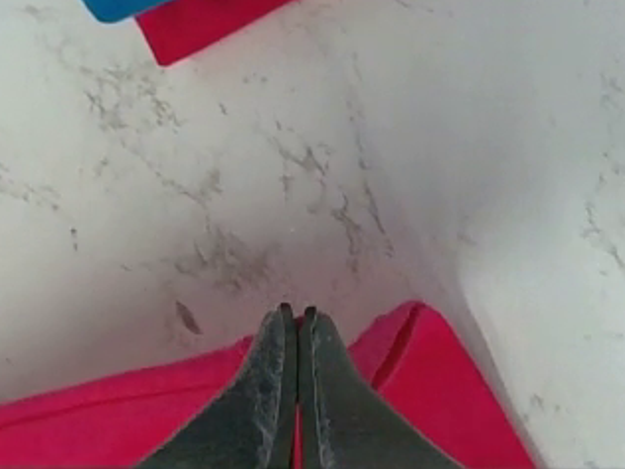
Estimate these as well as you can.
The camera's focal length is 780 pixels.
point (167, 161) depth value - 0.274 m.
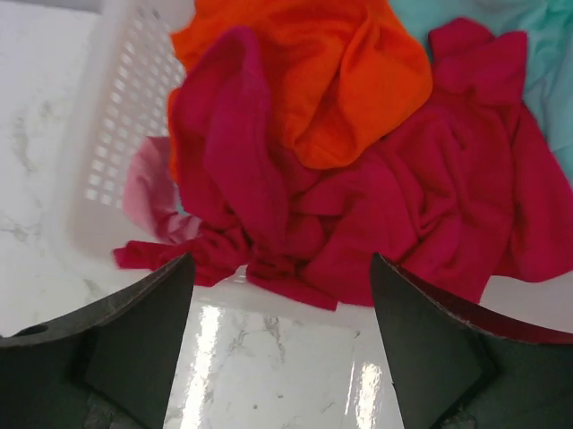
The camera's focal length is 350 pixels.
point (474, 247) depth value - 0.224 m.
